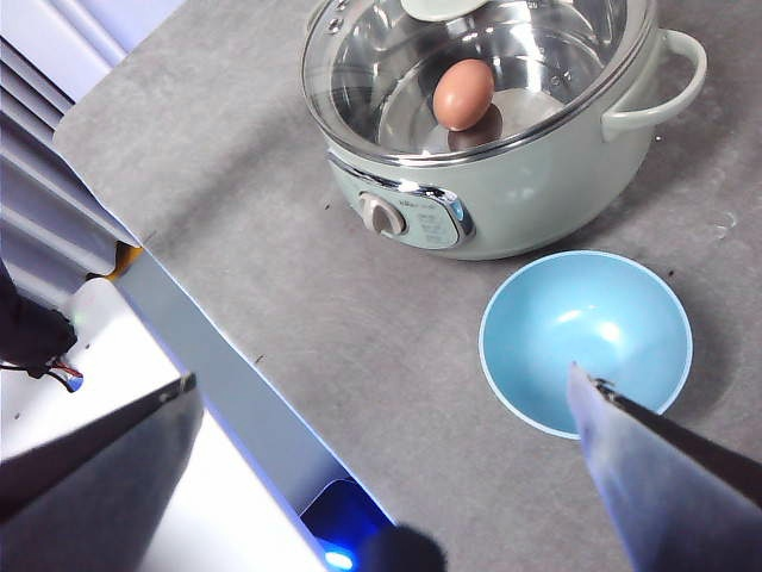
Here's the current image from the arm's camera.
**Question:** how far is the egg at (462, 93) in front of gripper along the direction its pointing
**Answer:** Still 31.1 cm.

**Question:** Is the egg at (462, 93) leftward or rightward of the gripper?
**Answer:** From what I can see, right.

